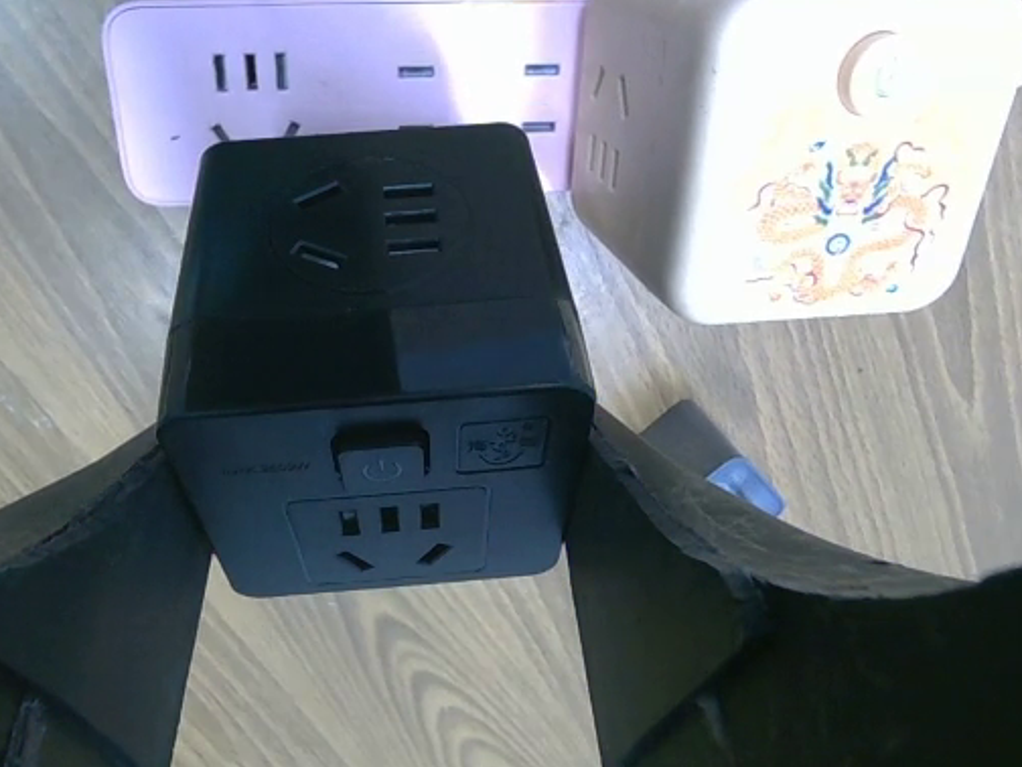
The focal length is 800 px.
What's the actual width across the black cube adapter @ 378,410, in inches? 2.2 inches.
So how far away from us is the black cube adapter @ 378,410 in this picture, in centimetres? 10.5 centimetres.
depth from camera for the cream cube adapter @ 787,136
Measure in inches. 4.9 inches.
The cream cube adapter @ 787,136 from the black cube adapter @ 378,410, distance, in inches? 3.0 inches.
